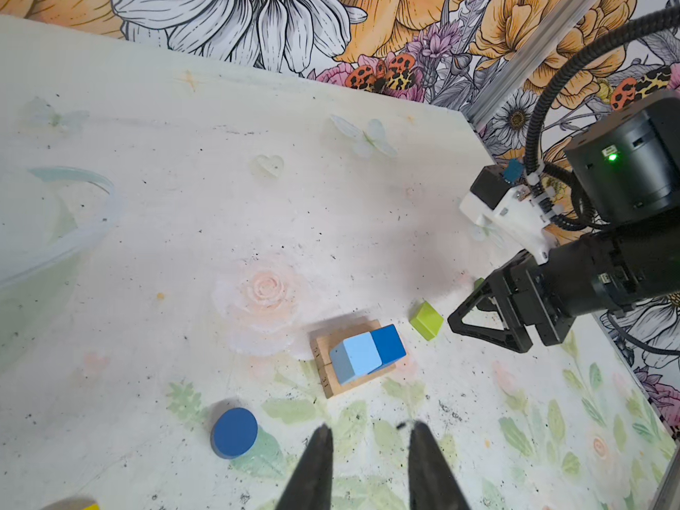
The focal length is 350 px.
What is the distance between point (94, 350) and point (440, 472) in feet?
0.888

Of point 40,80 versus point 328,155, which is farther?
point 328,155

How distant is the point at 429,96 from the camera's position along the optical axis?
28.15 inches

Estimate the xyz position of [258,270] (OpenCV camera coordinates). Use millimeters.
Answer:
(-78, 14, 348)

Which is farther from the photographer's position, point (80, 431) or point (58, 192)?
point (58, 192)

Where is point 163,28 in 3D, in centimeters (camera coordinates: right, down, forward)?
(-21.2, -25.8, 44.1)

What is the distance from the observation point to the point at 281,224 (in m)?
0.388

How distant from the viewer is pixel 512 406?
1.315 ft

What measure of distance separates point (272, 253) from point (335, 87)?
33.7cm

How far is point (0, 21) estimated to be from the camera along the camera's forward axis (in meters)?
0.364

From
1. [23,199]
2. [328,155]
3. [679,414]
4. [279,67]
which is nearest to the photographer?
[23,199]

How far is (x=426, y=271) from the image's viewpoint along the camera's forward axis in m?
0.452

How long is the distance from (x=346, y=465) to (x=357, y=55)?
0.548 m

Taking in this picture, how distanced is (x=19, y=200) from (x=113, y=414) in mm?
174

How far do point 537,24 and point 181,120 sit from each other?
0.692 metres

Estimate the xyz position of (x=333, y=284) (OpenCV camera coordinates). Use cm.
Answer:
(-0.5, 3.0, 37.8)

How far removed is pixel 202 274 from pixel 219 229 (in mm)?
50

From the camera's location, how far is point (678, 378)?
572 mm

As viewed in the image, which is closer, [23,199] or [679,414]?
[23,199]

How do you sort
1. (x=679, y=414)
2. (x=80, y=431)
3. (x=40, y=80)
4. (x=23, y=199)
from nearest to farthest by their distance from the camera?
1. (x=80, y=431)
2. (x=23, y=199)
3. (x=40, y=80)
4. (x=679, y=414)

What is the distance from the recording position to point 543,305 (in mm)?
258

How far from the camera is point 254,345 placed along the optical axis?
1.018 ft

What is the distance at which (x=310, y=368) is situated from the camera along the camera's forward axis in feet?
1.054
